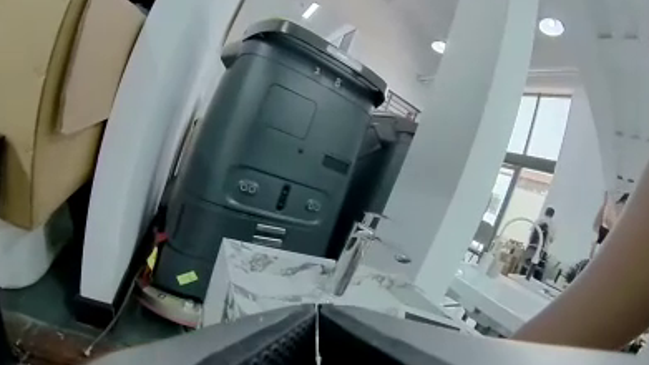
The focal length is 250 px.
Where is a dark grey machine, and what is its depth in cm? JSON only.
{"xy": [284, 161], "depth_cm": 75.0}
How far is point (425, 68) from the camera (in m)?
5.36
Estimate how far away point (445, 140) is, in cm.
71.4
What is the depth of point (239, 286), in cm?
30.2
